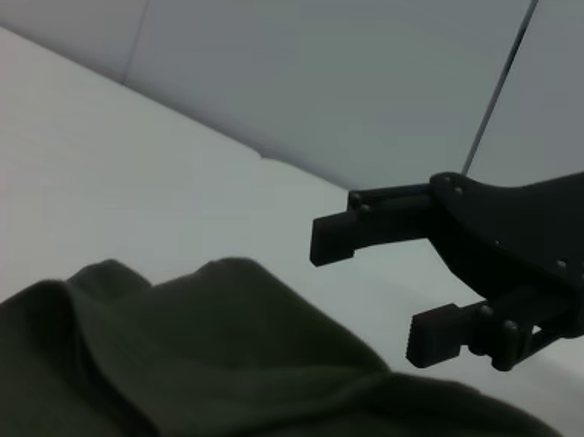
What's the camera's distance to the shirt at (116,405)? Give it in metres.
Answer: Roughly 0.386 meters.
The point at (178,188) and the point at (499,103): which is further from the camera?
Answer: The point at (499,103).
How far into the scene is the point at (227,6), counting from the camera? Give it in metres.
Answer: Roughly 0.932 meters.
